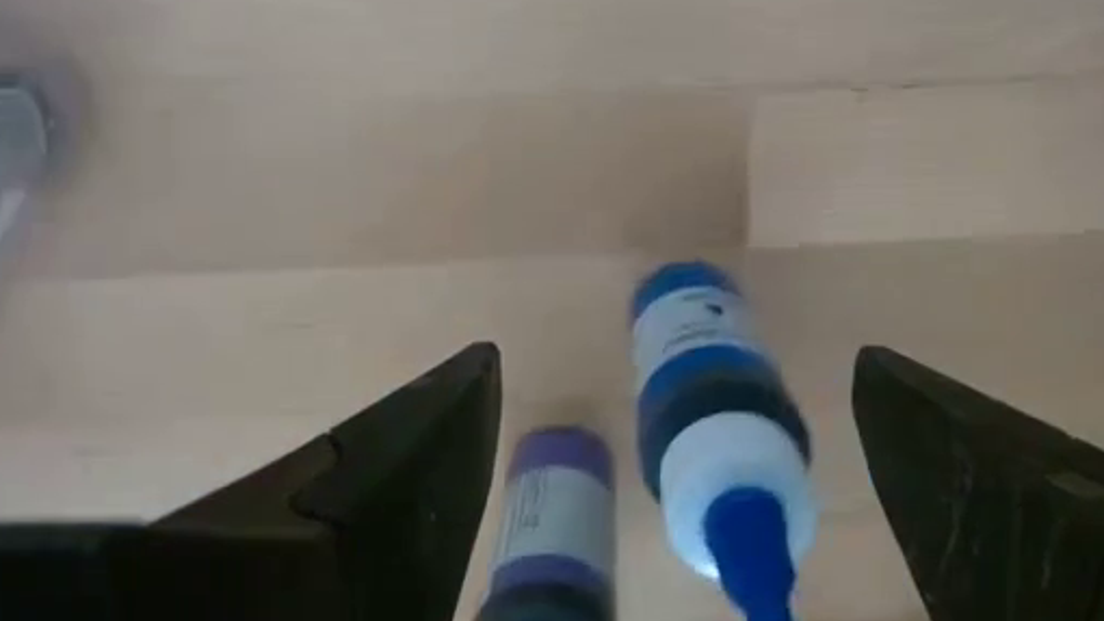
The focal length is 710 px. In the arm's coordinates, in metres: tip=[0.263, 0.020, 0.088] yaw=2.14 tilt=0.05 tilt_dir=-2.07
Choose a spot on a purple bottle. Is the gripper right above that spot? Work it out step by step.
Purple bottle: pixel (550, 529)
Spot straight below the gripper: (671, 214)
Gap right in the picture ≈ -0.030 m
Gap up in the picture ≈ -0.067 m
Picture right, in the arm's axes = (cos(yaw), sin(yaw)) = (cos(2.14), sin(2.14)) = (-0.539, 0.842)
Picture up, in the arm's axes = (-sin(yaw), cos(yaw)) = (-0.842, -0.539)
Move = gap right × picture right + gap up × picture up = -0.030 × (-0.539, 0.842) + (-0.067) × (-0.842, -0.539) = (0.073, 0.011) m
Goal = tip + move = (0.263, 0.020) + (0.073, 0.011) = (0.336, 0.031) m
Distance to move = √(0.073² + 0.011²) = 0.074 m
Lined up (within 0.02 m)? 0.074 ≥ 0.02, so no
